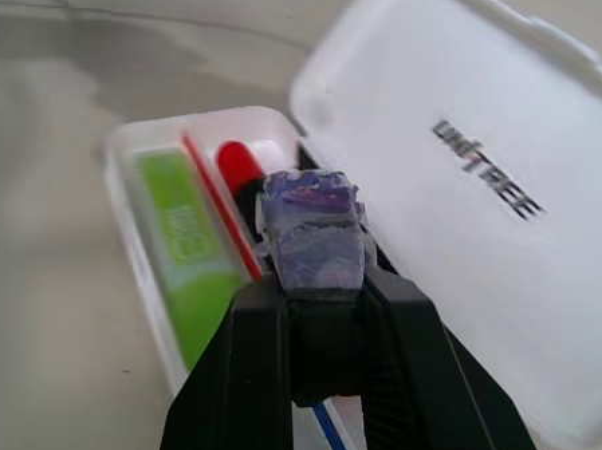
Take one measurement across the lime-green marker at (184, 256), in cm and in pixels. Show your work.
Actual span ≈ 2.5 cm
Edges: (154, 266), (223, 244)
Span in the image = √((223 − 154)² + (266 − 244)²) = 72 px
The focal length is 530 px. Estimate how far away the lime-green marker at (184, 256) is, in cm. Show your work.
Depth = focal length × actual span / span in the image = 530 × 2.5 / 72 = 18.4 cm
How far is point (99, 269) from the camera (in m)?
0.201
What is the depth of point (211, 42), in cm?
33.5
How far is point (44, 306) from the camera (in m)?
0.187
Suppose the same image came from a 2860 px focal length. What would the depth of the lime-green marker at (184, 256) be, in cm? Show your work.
Depth = focal length × actual span / span in the image = 2860 × 2.5 / 72 = 99.3 cm
